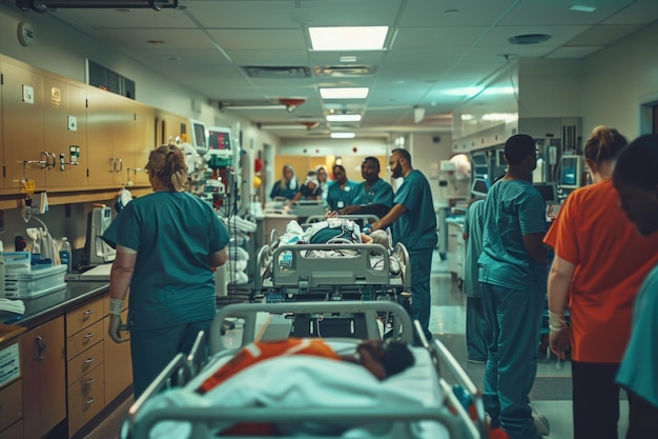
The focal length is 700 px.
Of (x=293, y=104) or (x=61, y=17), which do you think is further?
(x=293, y=104)

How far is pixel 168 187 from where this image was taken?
312 cm

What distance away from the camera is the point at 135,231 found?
2973 millimetres

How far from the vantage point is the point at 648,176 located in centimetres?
183

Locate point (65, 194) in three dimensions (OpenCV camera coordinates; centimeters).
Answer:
(-161, -15, 428)

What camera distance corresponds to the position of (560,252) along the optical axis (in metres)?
2.43

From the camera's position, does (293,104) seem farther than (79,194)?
Yes

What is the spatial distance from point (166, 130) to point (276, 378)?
498cm

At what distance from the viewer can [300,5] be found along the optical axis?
14.7 feet

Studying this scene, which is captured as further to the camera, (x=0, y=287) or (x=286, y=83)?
(x=286, y=83)

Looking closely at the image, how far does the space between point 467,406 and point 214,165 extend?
18.1 feet

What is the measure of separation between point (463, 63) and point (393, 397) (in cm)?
574

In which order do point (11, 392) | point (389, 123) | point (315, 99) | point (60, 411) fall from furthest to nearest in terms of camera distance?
1. point (389, 123)
2. point (315, 99)
3. point (60, 411)
4. point (11, 392)

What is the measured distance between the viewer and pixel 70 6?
12.4 feet

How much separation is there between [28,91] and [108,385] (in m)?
1.70

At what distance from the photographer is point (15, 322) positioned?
9.87 ft

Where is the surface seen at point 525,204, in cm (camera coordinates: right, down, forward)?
(93, -7, 329)

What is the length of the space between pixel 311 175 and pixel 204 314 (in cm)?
1016

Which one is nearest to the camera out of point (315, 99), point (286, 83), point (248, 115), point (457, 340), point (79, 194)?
point (79, 194)

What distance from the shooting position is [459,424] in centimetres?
143

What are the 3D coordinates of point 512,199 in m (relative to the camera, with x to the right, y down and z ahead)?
(0.88, -0.10, 3.35)

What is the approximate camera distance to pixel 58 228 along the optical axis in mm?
4770

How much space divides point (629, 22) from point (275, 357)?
14.7 feet
